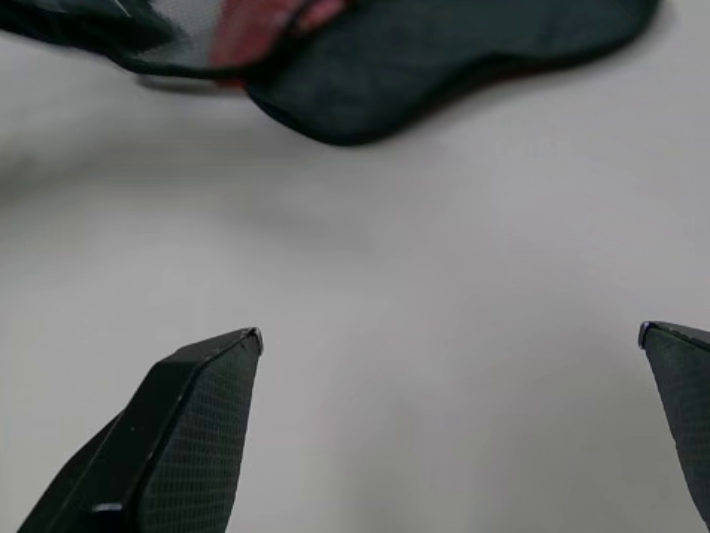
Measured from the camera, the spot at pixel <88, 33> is 7.6 in away.
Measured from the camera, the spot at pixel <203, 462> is 3.0 in away.
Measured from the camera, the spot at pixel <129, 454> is 2.5 in away.
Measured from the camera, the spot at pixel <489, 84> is 12.5 in away.
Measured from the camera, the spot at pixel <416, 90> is 11.9 in away.
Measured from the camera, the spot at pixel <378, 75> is 12.5 in away.
